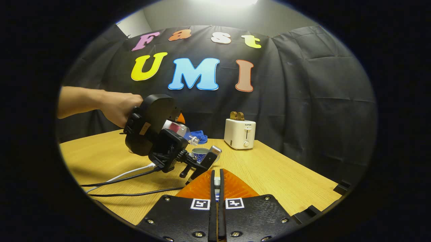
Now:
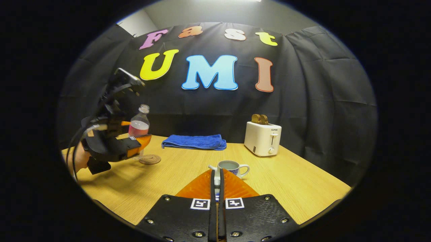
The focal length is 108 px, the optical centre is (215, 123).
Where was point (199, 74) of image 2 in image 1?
[184, 75]
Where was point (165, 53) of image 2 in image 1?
[155, 55]
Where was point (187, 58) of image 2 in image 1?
[174, 61]
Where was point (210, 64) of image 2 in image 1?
[195, 67]
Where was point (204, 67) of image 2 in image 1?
[189, 69]
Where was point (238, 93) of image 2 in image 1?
[219, 93]
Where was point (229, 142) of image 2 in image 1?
[211, 138]
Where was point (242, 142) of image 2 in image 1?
[222, 137]
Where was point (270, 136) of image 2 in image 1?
[244, 130]
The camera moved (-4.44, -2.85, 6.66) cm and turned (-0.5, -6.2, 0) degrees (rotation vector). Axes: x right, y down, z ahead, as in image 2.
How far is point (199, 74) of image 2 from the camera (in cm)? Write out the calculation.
In image 1: (184, 75)
Lens distortion: too large to triangulate
Depth ≈ 63.0 cm
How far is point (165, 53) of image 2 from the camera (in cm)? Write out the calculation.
In image 1: (155, 55)
Lens distortion: too large to triangulate
Depth ≈ 58.9 cm
